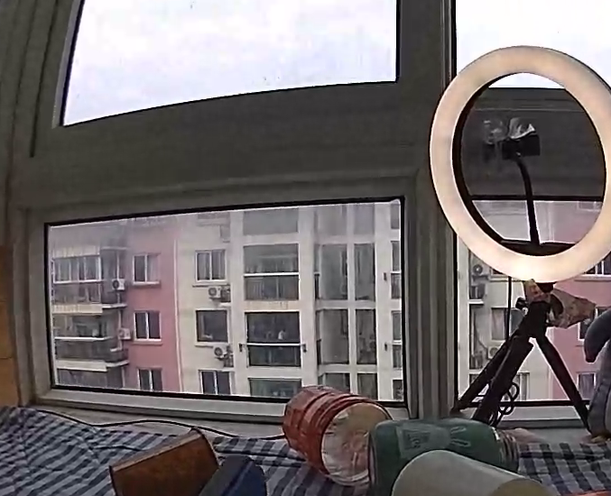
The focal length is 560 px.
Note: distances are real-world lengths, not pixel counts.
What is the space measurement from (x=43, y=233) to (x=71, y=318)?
0.525 feet

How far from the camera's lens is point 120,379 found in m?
0.904

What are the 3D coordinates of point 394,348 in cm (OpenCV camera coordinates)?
(12.5, 14.2, 77.2)

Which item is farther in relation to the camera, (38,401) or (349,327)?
(38,401)

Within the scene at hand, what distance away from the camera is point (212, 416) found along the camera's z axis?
79.3 cm

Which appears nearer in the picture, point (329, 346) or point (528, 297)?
point (528, 297)

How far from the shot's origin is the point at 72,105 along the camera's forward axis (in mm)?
908

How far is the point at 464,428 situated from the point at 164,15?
2.570 feet

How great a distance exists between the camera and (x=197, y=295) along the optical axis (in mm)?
861

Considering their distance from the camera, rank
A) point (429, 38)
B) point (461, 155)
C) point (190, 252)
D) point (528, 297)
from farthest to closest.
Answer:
point (190, 252) > point (429, 38) > point (461, 155) > point (528, 297)

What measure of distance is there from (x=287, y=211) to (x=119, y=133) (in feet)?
0.999

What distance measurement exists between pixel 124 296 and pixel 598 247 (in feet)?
2.364

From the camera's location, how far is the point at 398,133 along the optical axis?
2.343 feet

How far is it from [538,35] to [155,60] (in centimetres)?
59.1

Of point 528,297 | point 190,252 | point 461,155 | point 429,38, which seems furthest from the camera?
point 190,252

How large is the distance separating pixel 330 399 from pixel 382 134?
1.192 ft

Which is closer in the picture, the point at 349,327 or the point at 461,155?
the point at 461,155

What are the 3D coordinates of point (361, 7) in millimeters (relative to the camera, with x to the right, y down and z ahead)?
(65, -352, 762)

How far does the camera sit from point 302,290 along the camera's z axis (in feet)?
2.664

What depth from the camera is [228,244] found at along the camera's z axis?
0.846 metres

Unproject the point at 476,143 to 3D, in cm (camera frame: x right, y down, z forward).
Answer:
(20.1, -12.8, 64.2)

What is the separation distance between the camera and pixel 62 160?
87.7 centimetres

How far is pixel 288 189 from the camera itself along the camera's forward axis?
2.545ft
